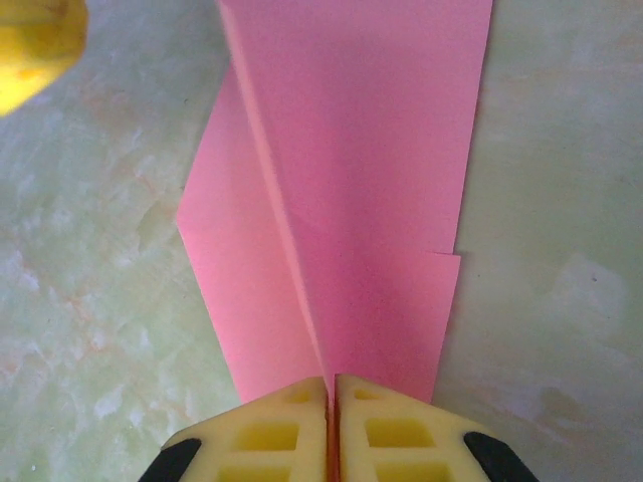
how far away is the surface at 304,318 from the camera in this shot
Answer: 4.4 inches
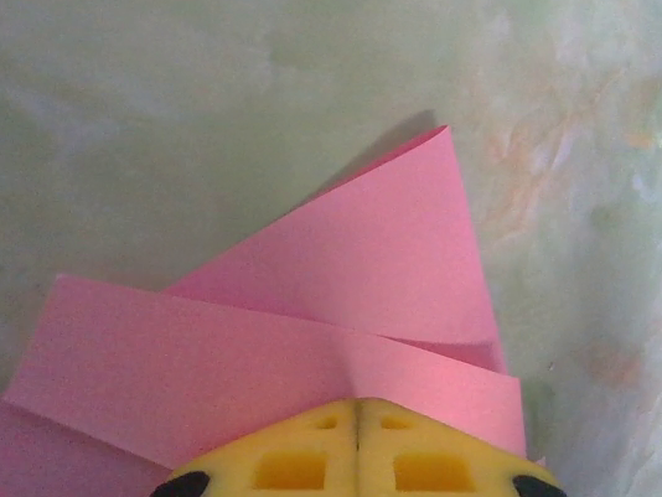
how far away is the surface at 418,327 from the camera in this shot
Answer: 4.0 inches
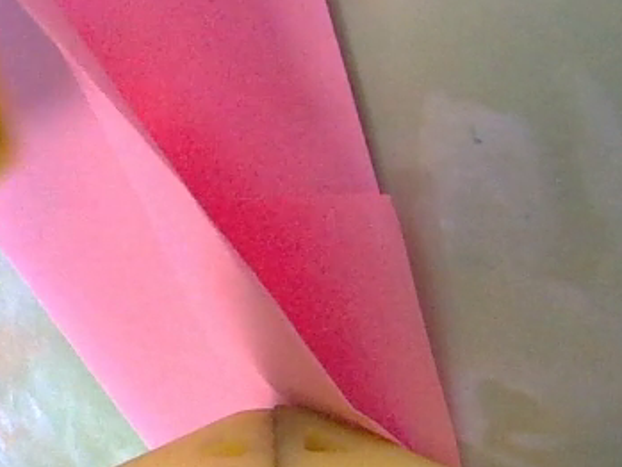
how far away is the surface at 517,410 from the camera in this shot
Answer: 2.8 inches
